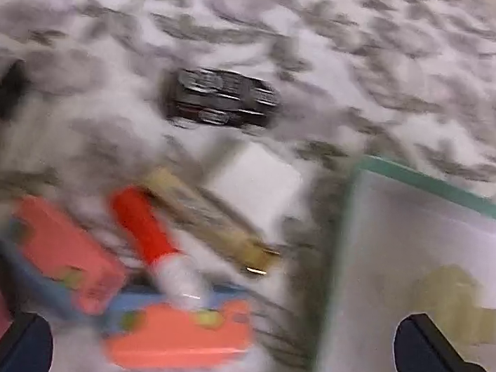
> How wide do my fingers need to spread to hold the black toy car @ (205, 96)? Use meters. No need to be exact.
0.03 meters
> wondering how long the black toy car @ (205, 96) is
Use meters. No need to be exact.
0.07 meters
